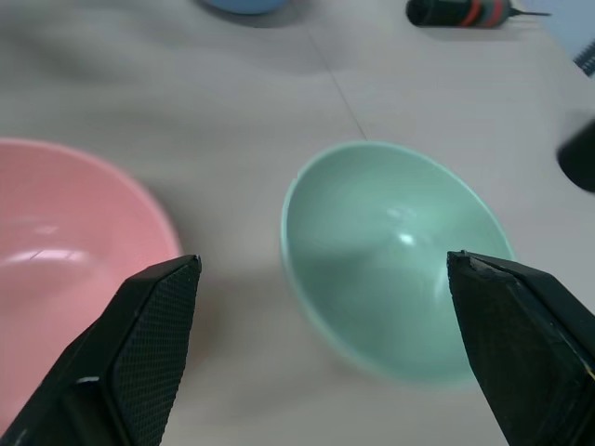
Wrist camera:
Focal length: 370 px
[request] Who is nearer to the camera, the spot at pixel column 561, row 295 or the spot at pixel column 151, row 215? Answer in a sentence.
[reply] In the comparison between the spot at pixel column 561, row 295 and the spot at pixel column 151, row 215, the closer to the camera is the spot at pixel column 561, row 295.
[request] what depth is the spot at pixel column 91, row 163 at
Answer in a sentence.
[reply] In this image, the depth of the spot at pixel column 91, row 163 is roughly 16.6 cm.
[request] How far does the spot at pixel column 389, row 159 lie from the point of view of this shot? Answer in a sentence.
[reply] The camera depth at the spot at pixel column 389, row 159 is 23.5 cm.
